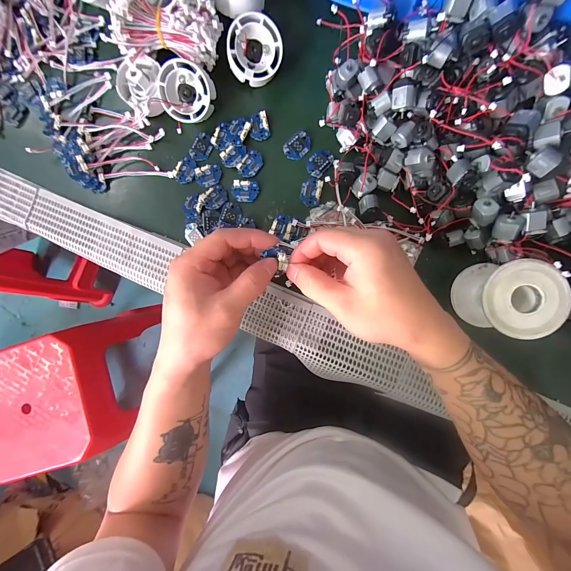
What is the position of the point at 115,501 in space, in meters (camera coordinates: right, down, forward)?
(-0.177, 0.224, 0.297)

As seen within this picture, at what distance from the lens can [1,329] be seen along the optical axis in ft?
3.937

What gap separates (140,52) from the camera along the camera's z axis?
0.303 meters

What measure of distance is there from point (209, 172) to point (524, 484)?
0.406 metres

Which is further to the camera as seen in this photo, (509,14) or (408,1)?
(408,1)

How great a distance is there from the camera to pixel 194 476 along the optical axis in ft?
1.010

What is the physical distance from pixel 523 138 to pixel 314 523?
0.367 metres

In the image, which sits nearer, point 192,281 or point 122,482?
point 192,281

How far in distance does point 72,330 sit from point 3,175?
0.406m

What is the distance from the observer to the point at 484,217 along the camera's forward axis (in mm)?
245

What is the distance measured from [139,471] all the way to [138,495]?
0.024m

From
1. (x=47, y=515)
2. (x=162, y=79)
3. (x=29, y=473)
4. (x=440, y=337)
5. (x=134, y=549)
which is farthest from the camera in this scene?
(x=47, y=515)

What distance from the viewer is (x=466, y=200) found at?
25.7cm

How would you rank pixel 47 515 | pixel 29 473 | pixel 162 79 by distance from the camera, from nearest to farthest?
1. pixel 162 79
2. pixel 29 473
3. pixel 47 515

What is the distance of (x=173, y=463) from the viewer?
286 millimetres

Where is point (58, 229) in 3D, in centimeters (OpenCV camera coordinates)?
(-27.5, -6.8, 34.9)

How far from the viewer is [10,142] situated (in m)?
0.364

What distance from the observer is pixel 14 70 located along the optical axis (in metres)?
0.355

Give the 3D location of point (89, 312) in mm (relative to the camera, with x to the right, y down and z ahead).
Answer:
(-800, 108, 1172)

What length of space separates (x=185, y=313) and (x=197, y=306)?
0.42 inches

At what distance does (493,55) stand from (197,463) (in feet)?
1.514

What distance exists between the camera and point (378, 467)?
13.34 inches

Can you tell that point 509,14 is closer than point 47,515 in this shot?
Yes
